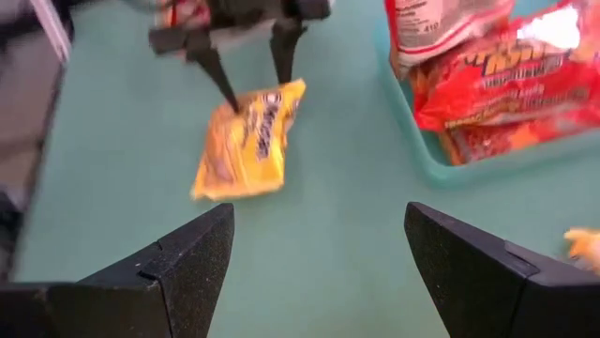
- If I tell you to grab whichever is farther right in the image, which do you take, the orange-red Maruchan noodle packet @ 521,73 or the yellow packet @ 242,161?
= the orange-red Maruchan noodle packet
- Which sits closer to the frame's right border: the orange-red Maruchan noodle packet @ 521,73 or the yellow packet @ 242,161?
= the orange-red Maruchan noodle packet
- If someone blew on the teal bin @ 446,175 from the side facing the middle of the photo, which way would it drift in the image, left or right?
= right
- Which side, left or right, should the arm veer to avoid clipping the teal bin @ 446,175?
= left
